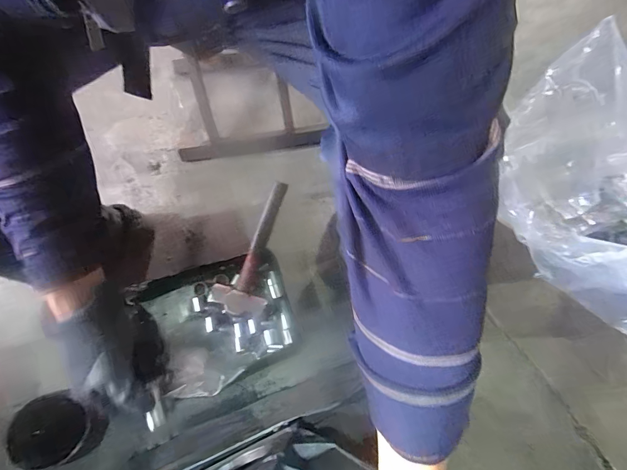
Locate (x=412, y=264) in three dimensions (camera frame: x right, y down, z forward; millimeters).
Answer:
(56, 17, 207)

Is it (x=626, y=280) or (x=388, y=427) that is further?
(x=626, y=280)

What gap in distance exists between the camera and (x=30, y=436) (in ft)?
1.906

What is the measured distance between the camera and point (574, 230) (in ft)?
2.067

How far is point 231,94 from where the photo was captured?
781 mm

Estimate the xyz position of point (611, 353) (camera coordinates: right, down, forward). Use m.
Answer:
(0.512, 0.203, 0.628)

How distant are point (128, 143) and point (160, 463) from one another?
24.03 inches

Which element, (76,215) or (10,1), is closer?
(10,1)

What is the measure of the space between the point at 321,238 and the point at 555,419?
1.674 ft

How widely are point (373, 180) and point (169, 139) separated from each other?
0.712 meters

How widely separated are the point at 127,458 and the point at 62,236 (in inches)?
18.16

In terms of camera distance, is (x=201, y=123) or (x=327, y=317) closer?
(x=327, y=317)

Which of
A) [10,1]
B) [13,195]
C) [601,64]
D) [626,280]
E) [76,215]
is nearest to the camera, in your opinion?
[10,1]

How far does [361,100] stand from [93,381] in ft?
1.154

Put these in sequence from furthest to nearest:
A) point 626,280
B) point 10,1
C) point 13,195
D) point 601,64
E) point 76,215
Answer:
point 626,280
point 601,64
point 76,215
point 13,195
point 10,1

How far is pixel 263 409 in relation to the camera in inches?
24.80

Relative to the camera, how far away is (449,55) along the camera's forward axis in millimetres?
143

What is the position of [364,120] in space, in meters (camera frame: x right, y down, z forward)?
(0.023, -0.052, 0.167)

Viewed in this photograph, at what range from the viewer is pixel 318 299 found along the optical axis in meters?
0.700

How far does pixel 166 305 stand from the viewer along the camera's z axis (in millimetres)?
679

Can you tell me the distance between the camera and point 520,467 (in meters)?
0.594

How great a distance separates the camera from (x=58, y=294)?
34.0 centimetres

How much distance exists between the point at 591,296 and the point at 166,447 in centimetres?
79.8
